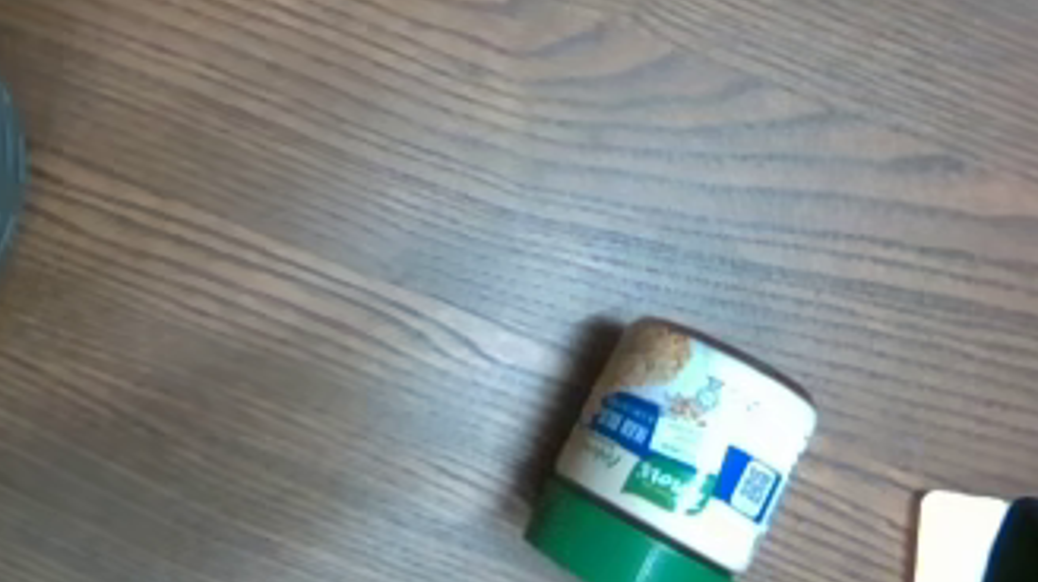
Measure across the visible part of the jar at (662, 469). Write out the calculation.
Physical size ~ 6.2 cm
Opposite edges: (578, 428), (767, 522)
Size in the image = sqrt((767 - 578)**2 + (522 - 428)**2) = 211 px
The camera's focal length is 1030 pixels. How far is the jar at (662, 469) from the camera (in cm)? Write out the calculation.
Distance = focal length * physical size / size in the image = 1030 * 6.2 / 211 = 30.3 cm
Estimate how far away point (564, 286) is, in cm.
37.8
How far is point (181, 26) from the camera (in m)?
0.381
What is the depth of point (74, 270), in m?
0.369
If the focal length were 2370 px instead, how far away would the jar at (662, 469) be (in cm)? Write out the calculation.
Distance = focal length * physical size / size in the image = 2370 * 6.2 / 211 = 69.6 cm
